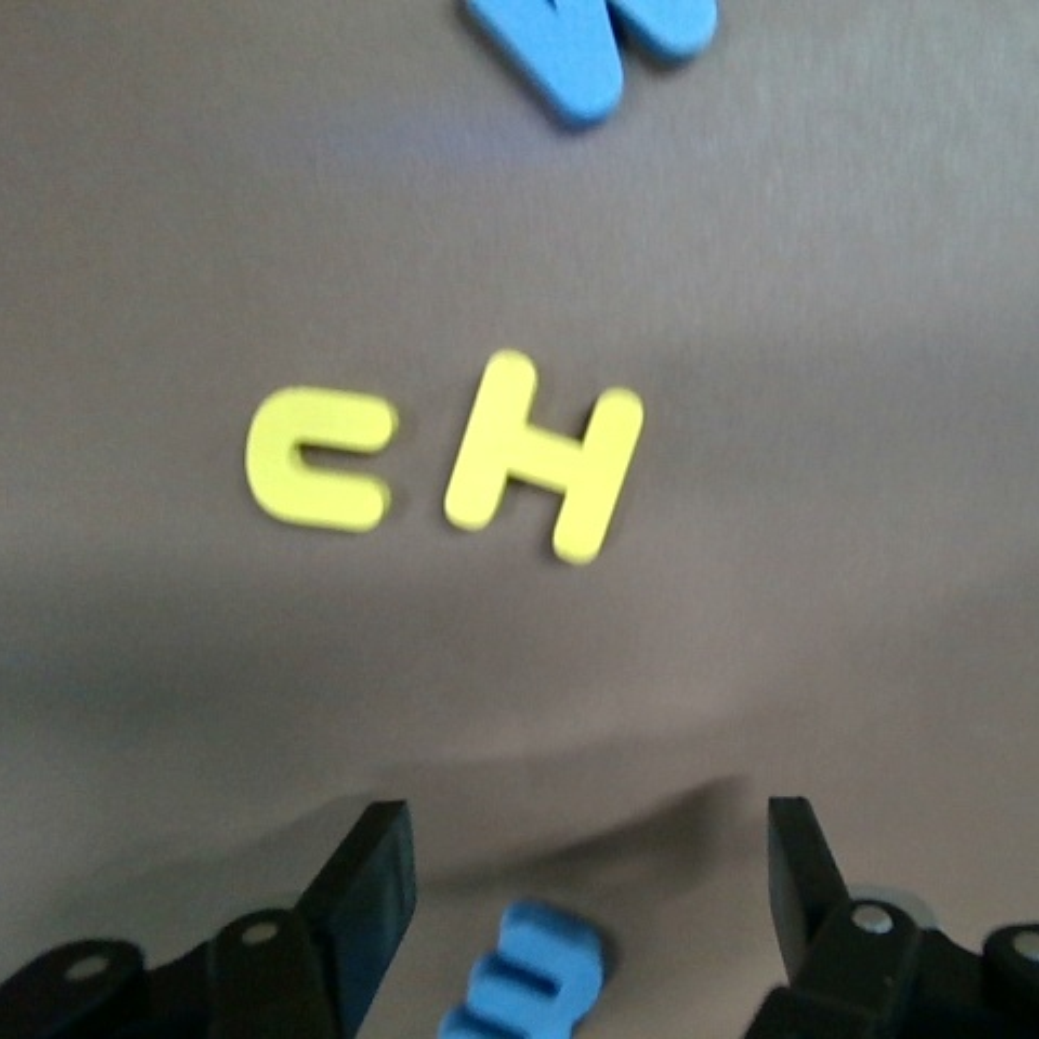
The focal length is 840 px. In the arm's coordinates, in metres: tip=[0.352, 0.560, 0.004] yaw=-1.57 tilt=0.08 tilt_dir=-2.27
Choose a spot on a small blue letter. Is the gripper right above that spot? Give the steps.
Small blue letter: pixel (524, 977)
Where the gripper would land: (589, 806)
Error right in the picture ≈ -0.015 m
Error up in the picture ≈ -0.036 m
Picture right, in the arm's axes = (cos(yaw), sin(yaw)) = (cos(-1.57), sin(-1.57)) = (0.001, -1.000)
Picture up, in the arm's axes = (-sin(yaw), cos(yaw)) = (1.000, 0.001)
Move = error right × picture right + error up × picture up = -0.015 × (0.001, -1.000) + (-0.036) × (1.000, 0.001) = (-0.036, 0.015) m
New position = tip + move = (0.352, 0.560) + (-0.036, 0.015) = (0.316, 0.575) m
Distance to move = √((-0.036)² + 0.015²) = 0.039 m
Lined up (within 0.02 m)? 0.039 ≥ 0.02, so no
